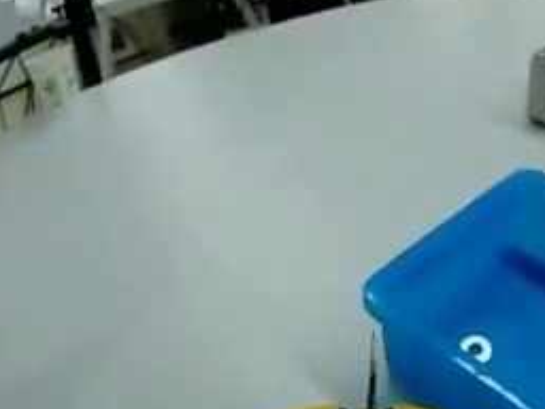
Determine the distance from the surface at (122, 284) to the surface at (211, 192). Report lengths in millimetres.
approx 100 millimetres
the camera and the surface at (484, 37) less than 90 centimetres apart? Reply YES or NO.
YES.
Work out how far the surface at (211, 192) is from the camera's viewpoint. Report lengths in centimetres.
I'd say 33.3 centimetres.
